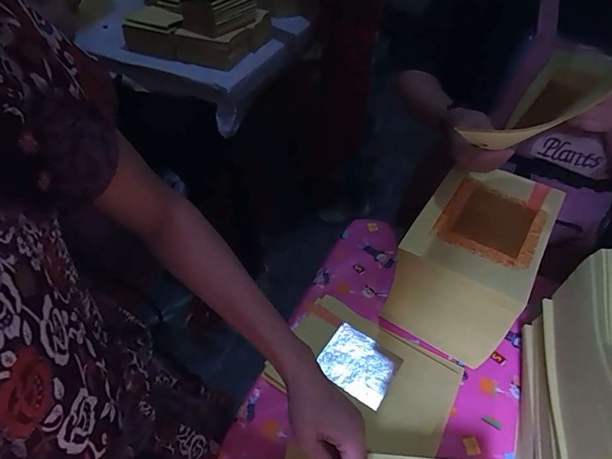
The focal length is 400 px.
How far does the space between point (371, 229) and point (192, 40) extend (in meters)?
0.710

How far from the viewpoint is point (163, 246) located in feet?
1.341

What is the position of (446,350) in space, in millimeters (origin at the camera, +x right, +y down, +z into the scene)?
(209, 179, 592)

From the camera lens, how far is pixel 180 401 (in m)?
0.440

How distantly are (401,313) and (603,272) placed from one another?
26.0 centimetres

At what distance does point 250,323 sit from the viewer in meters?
0.413

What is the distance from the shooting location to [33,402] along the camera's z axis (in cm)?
20.4

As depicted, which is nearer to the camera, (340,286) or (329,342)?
(329,342)

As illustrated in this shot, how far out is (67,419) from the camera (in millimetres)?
229

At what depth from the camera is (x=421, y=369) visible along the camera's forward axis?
58.6 centimetres

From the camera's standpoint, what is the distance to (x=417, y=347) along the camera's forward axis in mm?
615

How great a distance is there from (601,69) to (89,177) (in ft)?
1.517

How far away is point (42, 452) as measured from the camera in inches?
8.57

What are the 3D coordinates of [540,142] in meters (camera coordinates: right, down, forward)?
(0.344, -0.127, 0.583)

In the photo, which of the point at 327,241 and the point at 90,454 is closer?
the point at 90,454

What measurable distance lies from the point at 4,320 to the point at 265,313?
245 millimetres

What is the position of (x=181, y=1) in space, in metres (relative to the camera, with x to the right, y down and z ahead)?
(-0.317, -0.581, 1.027)

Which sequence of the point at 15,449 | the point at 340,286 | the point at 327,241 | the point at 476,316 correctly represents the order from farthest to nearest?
the point at 327,241
the point at 340,286
the point at 476,316
the point at 15,449

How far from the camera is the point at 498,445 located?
1.704 feet

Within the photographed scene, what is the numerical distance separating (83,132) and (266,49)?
0.991 meters

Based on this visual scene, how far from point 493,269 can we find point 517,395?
20.8 centimetres

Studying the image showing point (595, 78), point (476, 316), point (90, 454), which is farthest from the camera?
point (476, 316)

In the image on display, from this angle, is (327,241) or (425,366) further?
(327,241)
